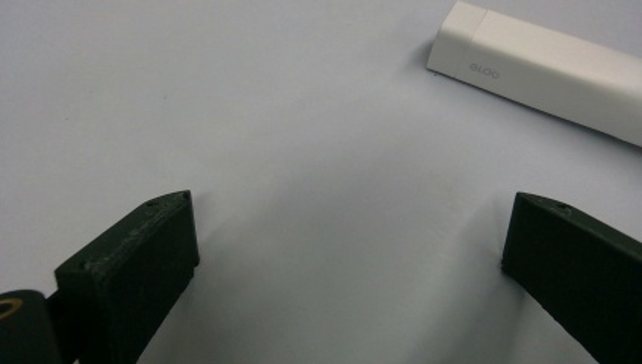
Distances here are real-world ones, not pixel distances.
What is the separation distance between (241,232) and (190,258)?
21 mm

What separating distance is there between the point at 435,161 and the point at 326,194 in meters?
0.040

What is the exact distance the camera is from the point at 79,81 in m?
0.132

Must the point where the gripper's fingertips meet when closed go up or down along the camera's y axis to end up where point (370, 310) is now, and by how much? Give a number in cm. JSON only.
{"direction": "down", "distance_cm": 2.9}

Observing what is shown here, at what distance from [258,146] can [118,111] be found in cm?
5.7

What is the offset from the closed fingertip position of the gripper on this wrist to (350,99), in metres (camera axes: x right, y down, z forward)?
(0.002, -0.039, 0.013)

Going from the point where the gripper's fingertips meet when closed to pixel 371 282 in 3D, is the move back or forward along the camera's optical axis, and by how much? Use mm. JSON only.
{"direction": "back", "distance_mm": 18}

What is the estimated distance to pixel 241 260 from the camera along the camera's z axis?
3.91 inches

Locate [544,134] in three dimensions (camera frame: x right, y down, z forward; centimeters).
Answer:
(8.1, -1.7, 11.9)

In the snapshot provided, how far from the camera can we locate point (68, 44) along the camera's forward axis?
14.1 centimetres

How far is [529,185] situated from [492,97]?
0.044m

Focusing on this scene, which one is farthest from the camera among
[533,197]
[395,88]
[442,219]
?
[395,88]

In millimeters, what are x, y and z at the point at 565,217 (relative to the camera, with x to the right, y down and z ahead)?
(54, 8, 72)

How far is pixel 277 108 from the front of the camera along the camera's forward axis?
12.5 centimetres

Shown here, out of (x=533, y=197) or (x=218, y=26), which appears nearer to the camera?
(x=533, y=197)

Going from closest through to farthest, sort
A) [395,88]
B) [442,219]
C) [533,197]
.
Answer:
[533,197]
[442,219]
[395,88]

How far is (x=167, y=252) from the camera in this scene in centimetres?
7.0

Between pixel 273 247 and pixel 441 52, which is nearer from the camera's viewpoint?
pixel 273 247

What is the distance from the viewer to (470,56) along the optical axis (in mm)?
117

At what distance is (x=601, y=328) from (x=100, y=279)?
92mm

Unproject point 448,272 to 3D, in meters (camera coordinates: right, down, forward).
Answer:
(0.038, 0.027, 0.097)

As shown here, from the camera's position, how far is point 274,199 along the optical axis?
10.8cm

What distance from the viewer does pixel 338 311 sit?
9.3cm

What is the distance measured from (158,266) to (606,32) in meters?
0.193

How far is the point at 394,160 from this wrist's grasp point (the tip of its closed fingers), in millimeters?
22

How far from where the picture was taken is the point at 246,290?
0.313 ft
